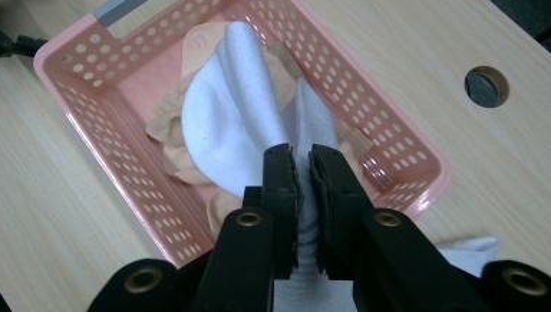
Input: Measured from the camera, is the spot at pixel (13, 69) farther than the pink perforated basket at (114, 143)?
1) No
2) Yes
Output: 2)
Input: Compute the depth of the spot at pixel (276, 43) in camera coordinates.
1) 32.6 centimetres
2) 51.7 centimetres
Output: 1)
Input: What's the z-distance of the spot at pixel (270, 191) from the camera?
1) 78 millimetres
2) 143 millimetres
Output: 1)
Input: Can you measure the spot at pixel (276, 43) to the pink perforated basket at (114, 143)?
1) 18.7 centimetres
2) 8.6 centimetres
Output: 1)
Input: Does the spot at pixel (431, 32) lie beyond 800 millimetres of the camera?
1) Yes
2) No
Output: 2)
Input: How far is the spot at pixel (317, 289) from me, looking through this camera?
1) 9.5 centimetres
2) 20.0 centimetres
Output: 1)
